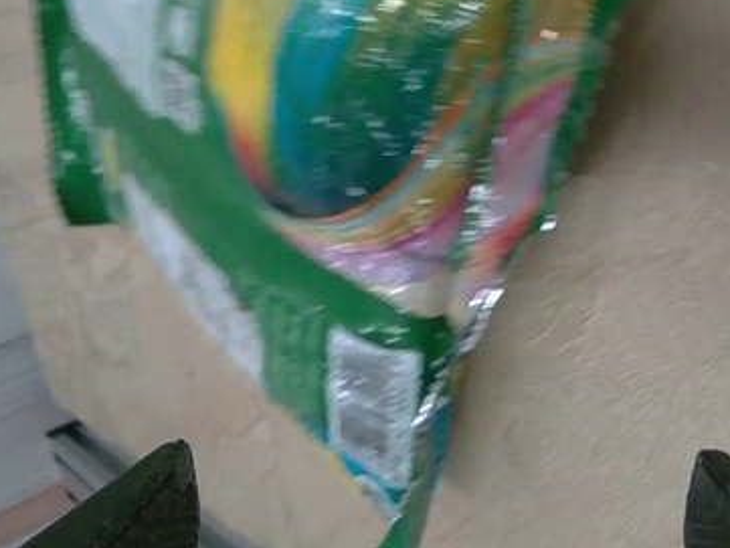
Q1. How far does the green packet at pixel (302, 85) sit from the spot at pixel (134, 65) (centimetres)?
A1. 6.2 cm.

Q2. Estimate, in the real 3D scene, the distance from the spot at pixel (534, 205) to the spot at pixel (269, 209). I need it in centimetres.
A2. 4.9 cm.

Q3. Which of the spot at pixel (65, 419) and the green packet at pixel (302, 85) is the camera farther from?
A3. The spot at pixel (65, 419).

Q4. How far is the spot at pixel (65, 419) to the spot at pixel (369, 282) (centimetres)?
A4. 51.4 cm.

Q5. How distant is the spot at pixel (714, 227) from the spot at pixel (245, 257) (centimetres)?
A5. 8.8 cm.

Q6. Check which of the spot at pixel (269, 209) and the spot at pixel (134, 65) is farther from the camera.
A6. The spot at pixel (134, 65).

